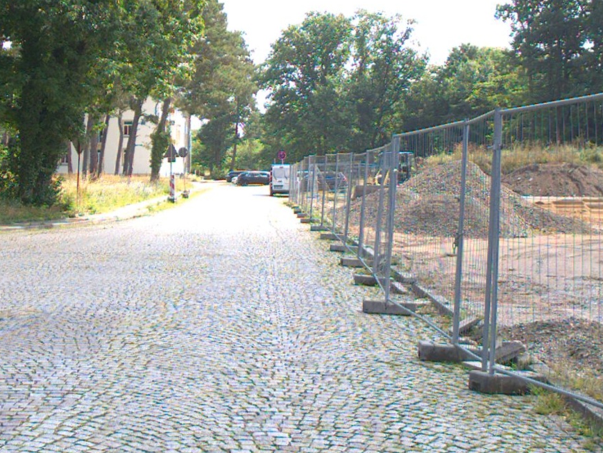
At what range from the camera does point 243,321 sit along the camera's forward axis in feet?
37.9

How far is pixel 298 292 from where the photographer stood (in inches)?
580

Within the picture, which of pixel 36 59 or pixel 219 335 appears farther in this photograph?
pixel 36 59

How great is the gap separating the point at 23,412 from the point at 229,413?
4.30ft

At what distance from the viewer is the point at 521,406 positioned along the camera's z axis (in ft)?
25.5

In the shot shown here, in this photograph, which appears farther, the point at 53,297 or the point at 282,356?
the point at 53,297

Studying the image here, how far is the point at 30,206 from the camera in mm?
35651

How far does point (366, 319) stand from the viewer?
39.5ft

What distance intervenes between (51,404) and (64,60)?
32615 mm

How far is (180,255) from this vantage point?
2038cm

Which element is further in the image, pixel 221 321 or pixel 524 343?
pixel 221 321

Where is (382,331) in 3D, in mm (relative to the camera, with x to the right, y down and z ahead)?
(780, 967, 11125)

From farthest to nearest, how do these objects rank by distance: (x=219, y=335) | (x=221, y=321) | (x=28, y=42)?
(x=28, y=42), (x=221, y=321), (x=219, y=335)

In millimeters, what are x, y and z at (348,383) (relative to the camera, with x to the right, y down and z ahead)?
(337, 1084, 8295)

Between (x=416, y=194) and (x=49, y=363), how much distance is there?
103 ft

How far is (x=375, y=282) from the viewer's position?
16.5 meters

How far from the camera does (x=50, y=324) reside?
434 inches

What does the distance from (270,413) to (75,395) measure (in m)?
1.32

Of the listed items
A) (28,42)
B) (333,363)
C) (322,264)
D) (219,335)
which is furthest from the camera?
(28,42)

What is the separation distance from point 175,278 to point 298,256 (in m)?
5.40

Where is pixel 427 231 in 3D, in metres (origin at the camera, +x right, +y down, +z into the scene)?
(3.82, 0.14, 34.98)

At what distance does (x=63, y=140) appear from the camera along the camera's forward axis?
122ft

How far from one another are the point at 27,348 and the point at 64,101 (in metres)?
26.0
